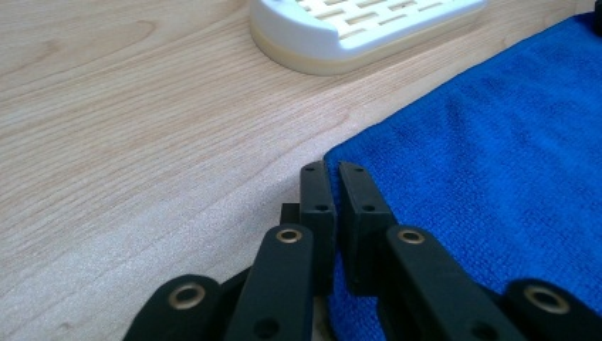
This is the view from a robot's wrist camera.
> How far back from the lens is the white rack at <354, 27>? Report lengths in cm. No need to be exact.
15 cm, roughly.
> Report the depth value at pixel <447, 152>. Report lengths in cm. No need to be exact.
14 cm.
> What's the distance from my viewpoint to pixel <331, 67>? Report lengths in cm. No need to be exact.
The depth is 15 cm.
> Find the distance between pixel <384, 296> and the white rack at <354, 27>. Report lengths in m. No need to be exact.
Close to 0.13 m.
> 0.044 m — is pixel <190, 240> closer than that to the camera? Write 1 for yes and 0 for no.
0
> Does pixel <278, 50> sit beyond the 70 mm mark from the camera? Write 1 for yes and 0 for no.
1
